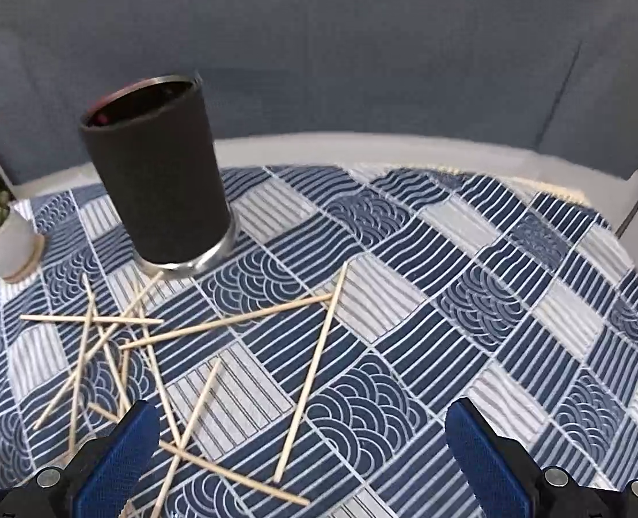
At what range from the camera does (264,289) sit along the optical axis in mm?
309

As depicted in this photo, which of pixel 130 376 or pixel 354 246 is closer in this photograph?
pixel 130 376

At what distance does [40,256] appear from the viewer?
34.2cm

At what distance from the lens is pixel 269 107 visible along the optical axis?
1.441 feet

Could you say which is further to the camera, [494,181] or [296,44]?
[494,181]

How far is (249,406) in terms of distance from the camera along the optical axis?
238 mm

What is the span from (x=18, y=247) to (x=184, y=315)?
0.246 meters

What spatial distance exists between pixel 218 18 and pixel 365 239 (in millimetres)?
312

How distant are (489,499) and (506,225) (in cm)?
35.0

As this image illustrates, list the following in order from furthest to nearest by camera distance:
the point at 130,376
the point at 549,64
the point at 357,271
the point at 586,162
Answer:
the point at 586,162 → the point at 549,64 → the point at 357,271 → the point at 130,376

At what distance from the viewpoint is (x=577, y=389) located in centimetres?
23.7

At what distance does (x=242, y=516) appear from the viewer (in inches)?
7.25

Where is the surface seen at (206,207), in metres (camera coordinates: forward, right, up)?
(0.297, -0.097, 0.047)

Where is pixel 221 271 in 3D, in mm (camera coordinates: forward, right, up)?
(323, -91, -11)

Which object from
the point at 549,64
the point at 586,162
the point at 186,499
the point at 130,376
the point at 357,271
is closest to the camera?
the point at 186,499

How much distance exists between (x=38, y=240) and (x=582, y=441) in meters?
0.619

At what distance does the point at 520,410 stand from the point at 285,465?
0.188 m

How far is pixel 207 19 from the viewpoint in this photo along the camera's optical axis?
1.097 ft

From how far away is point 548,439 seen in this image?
21.2 centimetres

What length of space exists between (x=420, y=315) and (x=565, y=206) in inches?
11.28

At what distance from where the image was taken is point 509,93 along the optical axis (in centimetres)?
39.9

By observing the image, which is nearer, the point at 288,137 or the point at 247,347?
the point at 247,347

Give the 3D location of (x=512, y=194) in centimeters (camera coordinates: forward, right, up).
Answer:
(39.1, 24.0, 8.6)
